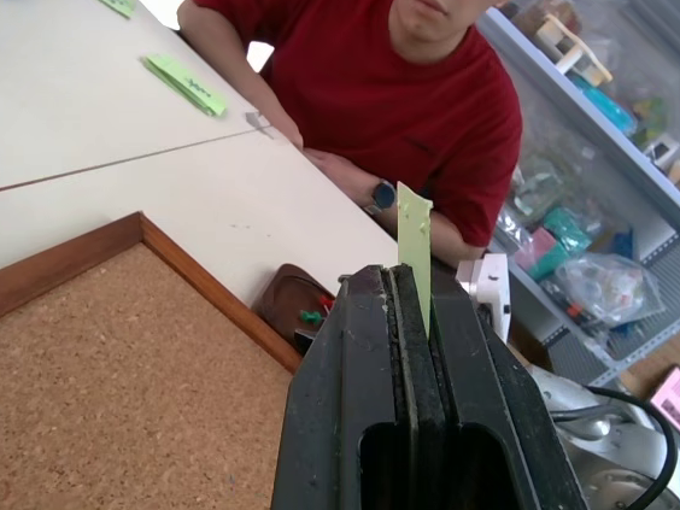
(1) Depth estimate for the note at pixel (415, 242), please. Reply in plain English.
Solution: Looking through the camera, the note at pixel (415, 242) is about 0.087 m away.
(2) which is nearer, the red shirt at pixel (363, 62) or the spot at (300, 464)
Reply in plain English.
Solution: The red shirt at pixel (363, 62) and the spot at (300, 464) differ in depth, and the closer of them is the spot at (300, 464).
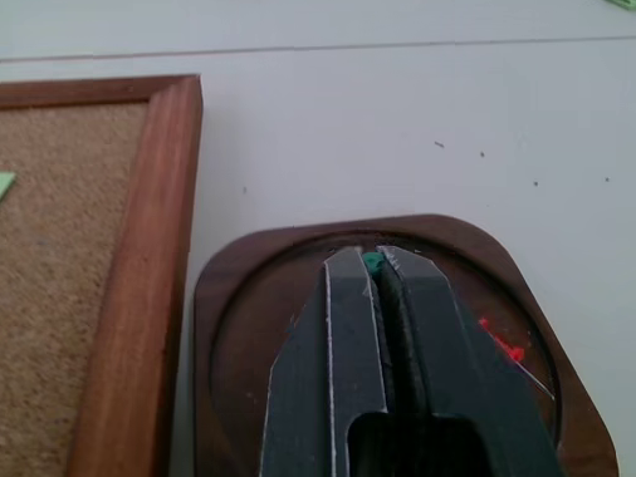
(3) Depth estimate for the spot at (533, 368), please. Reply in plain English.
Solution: Looking through the camera, the spot at (533, 368) is about 0.128 m away.
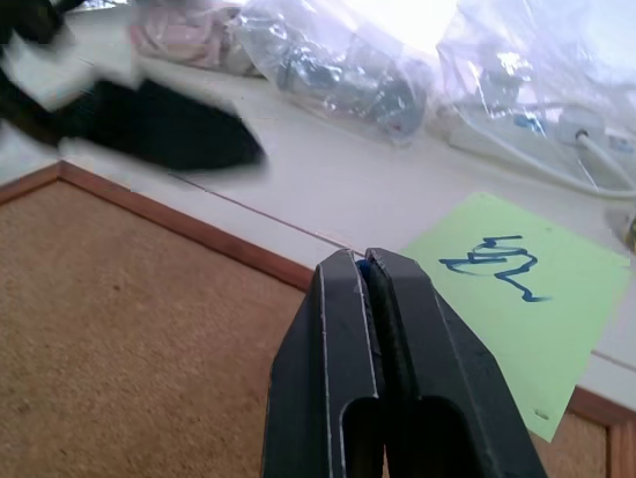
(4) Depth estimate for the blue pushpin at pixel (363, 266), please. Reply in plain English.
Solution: Looking through the camera, the blue pushpin at pixel (363, 266) is about 0.087 m away.
